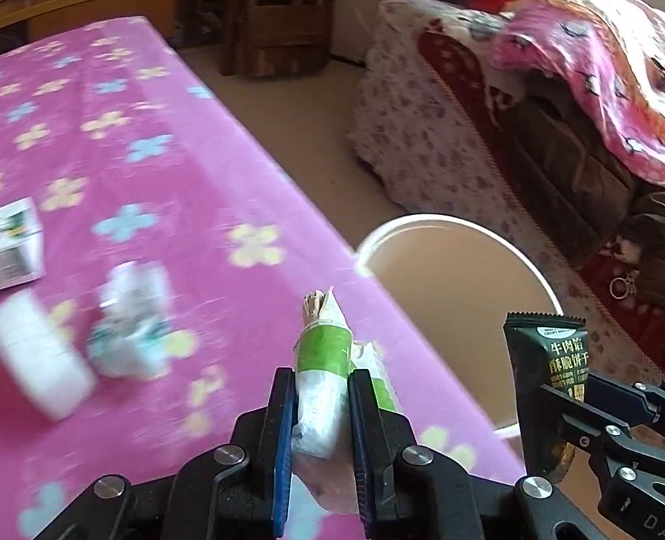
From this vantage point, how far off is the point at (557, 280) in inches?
The point at (557, 280) sits about 25 inches away.

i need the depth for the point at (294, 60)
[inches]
Maybe 52 inches.

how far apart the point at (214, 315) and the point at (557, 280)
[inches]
About 24 inches, straight-line.

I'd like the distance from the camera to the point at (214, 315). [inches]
The camera is 9 inches from the point at (214, 315).

